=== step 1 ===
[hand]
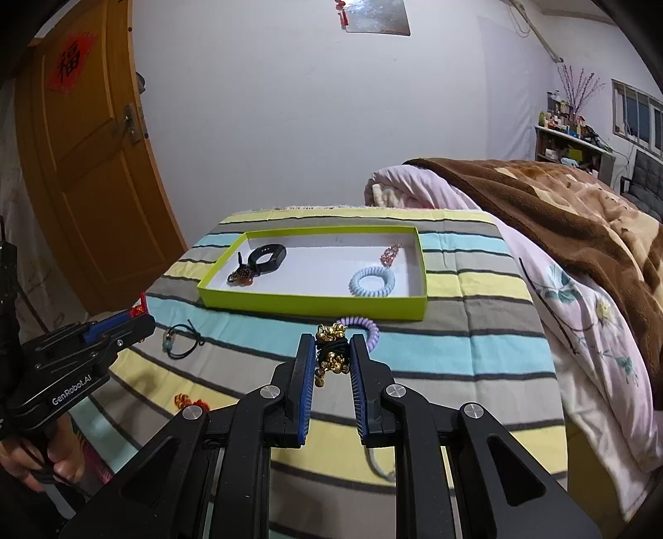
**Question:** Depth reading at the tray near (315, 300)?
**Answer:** ~26.0 cm

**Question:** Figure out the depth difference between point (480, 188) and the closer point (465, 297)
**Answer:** ~28.8 cm

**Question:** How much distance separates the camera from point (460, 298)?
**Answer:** ~26.4 cm

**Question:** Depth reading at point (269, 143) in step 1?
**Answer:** ~115.0 cm

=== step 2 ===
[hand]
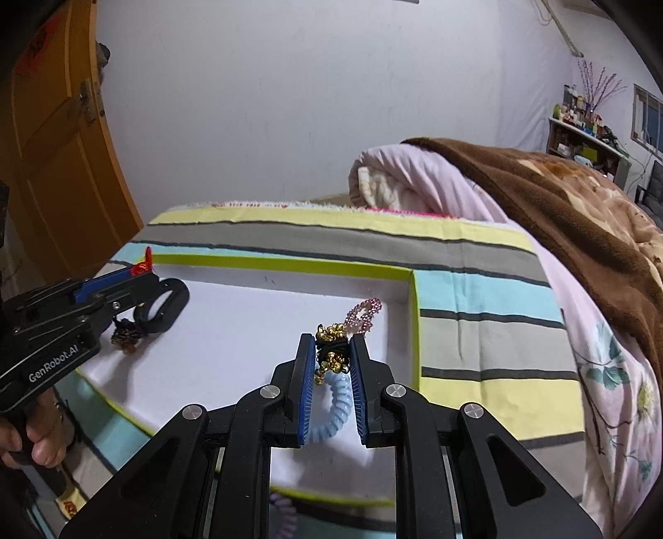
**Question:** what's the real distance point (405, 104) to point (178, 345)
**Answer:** ~132.6 cm

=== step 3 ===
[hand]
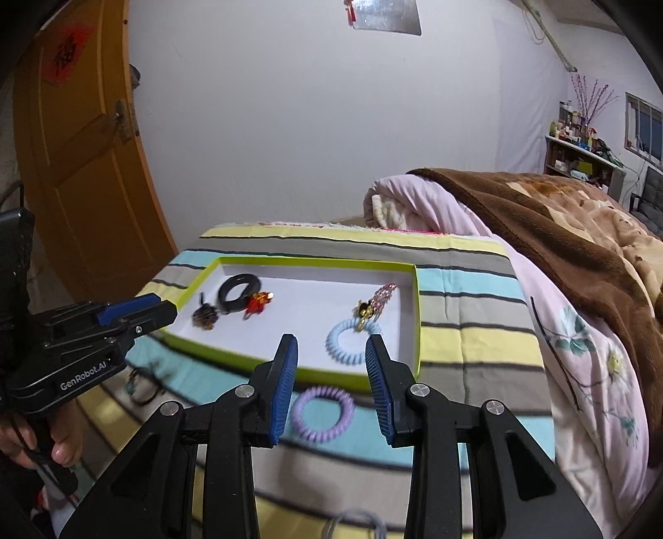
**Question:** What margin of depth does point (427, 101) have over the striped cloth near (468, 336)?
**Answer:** ~83.9 cm

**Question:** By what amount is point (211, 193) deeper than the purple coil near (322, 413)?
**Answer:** ~98.6 cm

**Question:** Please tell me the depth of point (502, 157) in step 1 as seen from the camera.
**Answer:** ~145.6 cm

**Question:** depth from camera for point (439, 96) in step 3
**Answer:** ~105.6 cm

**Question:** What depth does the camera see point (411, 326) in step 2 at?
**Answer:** ~15.7 cm

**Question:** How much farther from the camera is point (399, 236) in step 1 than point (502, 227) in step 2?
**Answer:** 10.1 cm

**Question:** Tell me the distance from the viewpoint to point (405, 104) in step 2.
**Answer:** ~100.3 cm

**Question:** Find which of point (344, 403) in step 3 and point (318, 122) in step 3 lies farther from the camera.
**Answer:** point (318, 122) in step 3

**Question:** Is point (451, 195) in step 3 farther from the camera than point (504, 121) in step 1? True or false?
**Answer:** false

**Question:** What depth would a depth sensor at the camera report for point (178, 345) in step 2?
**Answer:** ~17.7 cm

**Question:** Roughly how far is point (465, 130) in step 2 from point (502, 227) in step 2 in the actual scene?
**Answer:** ~131.3 cm

